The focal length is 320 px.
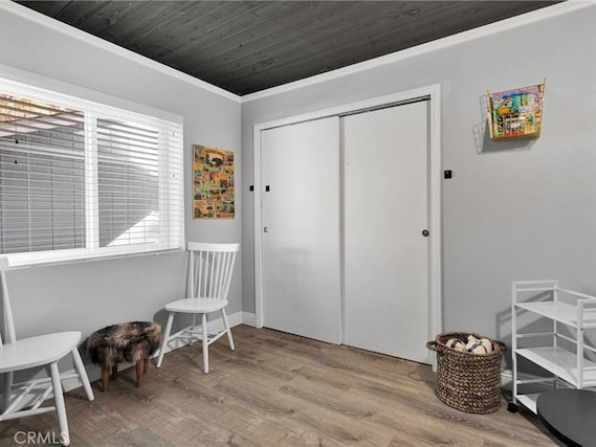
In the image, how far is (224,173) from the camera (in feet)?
10.6

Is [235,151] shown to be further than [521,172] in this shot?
Yes

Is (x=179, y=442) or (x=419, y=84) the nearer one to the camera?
(x=179, y=442)

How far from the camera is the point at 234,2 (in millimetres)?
1912

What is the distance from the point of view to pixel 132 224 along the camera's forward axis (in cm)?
256

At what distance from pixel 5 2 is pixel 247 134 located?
74.3 inches

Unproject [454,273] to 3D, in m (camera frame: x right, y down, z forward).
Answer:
(1.11, 0.36, 2.21)

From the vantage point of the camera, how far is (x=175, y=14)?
202cm

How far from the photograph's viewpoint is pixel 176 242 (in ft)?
9.34

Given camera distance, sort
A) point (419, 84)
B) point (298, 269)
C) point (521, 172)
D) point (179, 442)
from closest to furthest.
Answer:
point (179, 442) → point (521, 172) → point (419, 84) → point (298, 269)

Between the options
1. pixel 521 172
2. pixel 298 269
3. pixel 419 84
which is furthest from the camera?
pixel 298 269

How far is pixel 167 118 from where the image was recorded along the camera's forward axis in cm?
271

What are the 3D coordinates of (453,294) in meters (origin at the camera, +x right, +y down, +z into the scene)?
(1.11, 0.51, 2.22)

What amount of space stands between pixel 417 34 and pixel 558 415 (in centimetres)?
229

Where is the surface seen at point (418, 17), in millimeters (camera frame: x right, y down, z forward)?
(772, -1319, 2002)

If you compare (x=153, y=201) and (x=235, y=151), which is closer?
(x=153, y=201)

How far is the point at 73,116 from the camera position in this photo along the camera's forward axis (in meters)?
2.23

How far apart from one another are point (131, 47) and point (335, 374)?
2858 millimetres

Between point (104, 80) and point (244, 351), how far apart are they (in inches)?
91.8

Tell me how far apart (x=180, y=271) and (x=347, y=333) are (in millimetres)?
1565

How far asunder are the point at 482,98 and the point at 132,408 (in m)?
2.95

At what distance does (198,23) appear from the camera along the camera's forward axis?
2.13 m

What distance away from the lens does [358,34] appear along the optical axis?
220 cm
